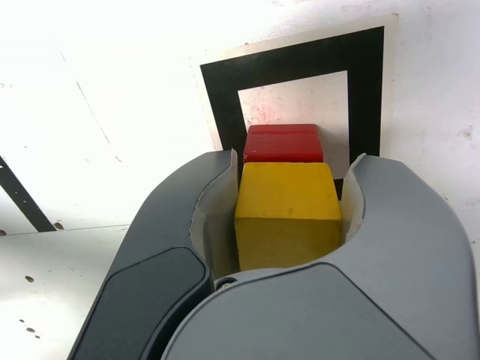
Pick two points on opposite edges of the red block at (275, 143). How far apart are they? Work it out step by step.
True size ~ 4.0 cm
Edge pixels: (245, 144), (320, 143)
Size in the image = sqrt((320 - 245)**2 + (144 - 143)**2) = 75 px
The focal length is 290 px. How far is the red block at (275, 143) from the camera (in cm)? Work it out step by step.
Distance from the camera = focal length * true size / size in the image = 290 * 4.0 / 75 = 15.5 cm
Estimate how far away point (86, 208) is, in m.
0.240
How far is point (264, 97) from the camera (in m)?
0.172
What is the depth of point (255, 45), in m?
0.157
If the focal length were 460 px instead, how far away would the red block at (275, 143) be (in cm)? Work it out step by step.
Distance from the camera = focal length * true size / size in the image = 460 * 4.0 / 75 = 24.5 cm
